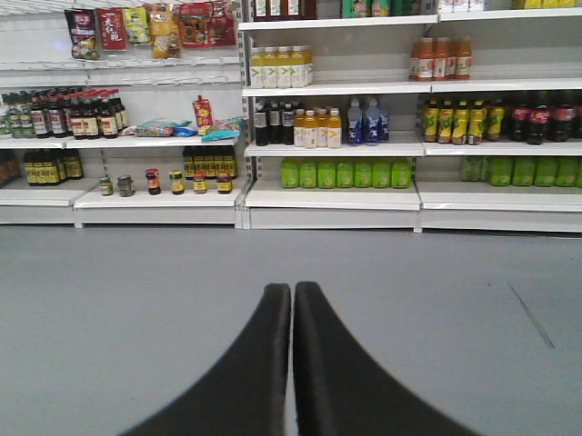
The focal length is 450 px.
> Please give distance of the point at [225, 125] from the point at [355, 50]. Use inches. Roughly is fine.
about 31 in
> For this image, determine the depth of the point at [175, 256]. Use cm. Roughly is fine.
about 210 cm
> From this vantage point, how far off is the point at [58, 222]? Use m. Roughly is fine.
about 2.49 m
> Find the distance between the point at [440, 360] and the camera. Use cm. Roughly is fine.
about 141 cm
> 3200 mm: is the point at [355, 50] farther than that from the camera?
no
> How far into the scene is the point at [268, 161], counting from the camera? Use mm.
about 2610 mm
